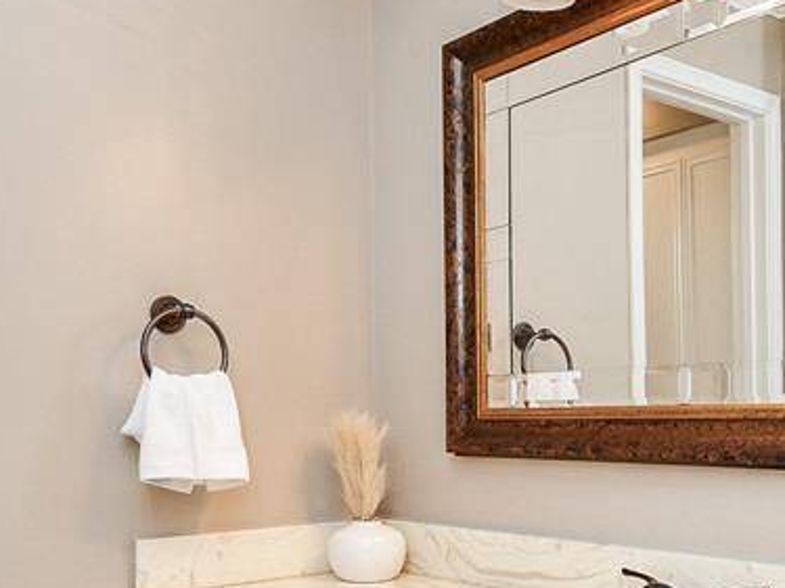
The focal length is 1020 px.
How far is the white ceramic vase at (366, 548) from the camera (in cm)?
195.0
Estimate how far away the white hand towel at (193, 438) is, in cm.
178.7
